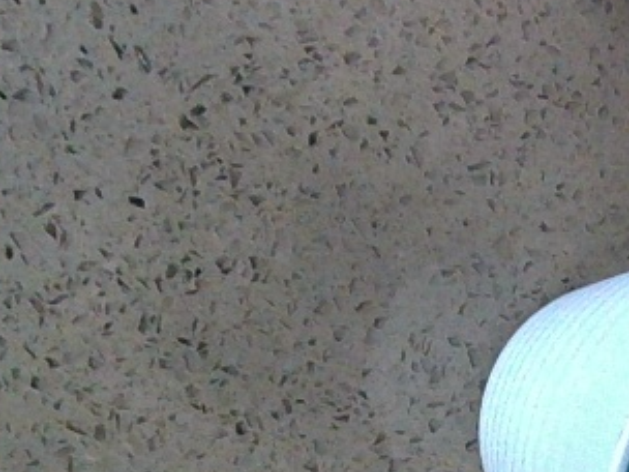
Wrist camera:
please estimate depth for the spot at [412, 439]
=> Estimated at 15.3 centimeters.
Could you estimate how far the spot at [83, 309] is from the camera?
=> Around 15.0 centimeters.
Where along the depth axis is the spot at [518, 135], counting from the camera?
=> Depth: 15.9 centimeters.
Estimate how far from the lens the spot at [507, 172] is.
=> It's 15.9 centimeters away.
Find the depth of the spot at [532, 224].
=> 15.8 centimeters.
